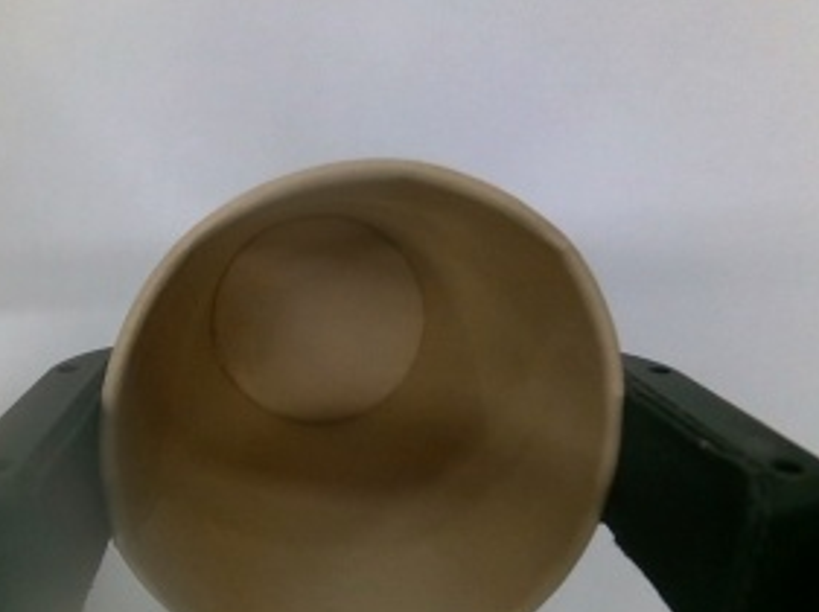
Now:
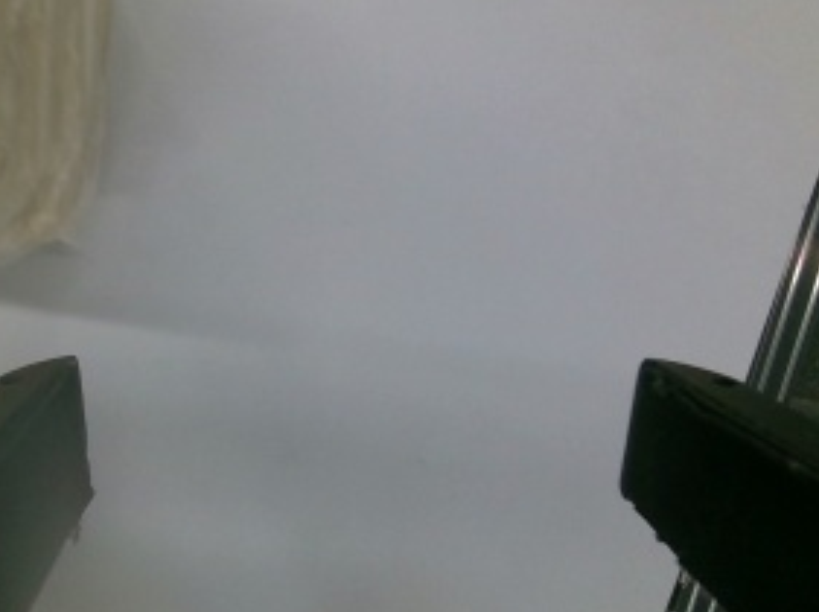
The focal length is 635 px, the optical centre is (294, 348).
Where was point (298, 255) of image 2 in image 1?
[186, 160]
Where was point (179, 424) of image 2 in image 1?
hidden
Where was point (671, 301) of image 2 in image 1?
[764, 104]
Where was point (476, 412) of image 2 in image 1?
hidden
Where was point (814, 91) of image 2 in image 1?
out of view
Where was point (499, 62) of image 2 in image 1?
out of view
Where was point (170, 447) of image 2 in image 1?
hidden
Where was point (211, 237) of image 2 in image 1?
[56, 163]
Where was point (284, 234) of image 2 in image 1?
[158, 134]
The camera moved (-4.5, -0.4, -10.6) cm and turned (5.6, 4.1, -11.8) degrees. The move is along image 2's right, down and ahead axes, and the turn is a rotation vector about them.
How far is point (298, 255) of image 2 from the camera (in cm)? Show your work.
In image 1: (186, 160)
Lens distortion: small
Without the rotation = (186, 160) rotated by (-5.6, -4.1, 11.8) degrees = (176, 201)
Disparity in x = 176 - 298 = -122 px
Pixels from centre = 176 - 294 = -118 px
Depth = (focal length * move right - pixels from centre * move ahead) / disparity = (635 * (-4.5) - (-118) * (-10.6)) / (-122) = (-2857.5 - 1250.8) / (-122) = -4108.3 / (-122) = 33.7 cm
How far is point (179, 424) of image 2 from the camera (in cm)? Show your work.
In image 1: hidden, so can't triangulate
Depth ≈ 35.1 cm
